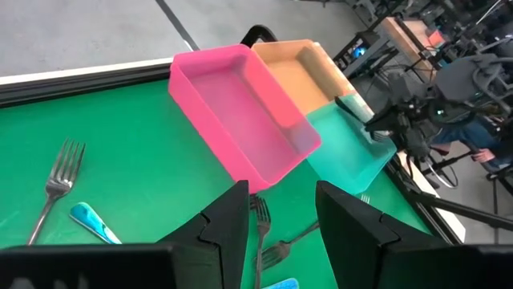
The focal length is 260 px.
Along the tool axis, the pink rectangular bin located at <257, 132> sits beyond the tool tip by 0.395 metres.
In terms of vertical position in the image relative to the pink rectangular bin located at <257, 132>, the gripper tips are further down.
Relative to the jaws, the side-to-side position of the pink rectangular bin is 0.014 metres left.
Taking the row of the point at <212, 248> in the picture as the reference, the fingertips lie above it.
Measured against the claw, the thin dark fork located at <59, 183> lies left.
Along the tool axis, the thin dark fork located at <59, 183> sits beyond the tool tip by 0.165 metres.
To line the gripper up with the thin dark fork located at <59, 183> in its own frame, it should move 0.239 metres left and 0.084 metres down.
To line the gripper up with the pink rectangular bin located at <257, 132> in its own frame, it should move 0.014 metres left and 0.093 metres down.
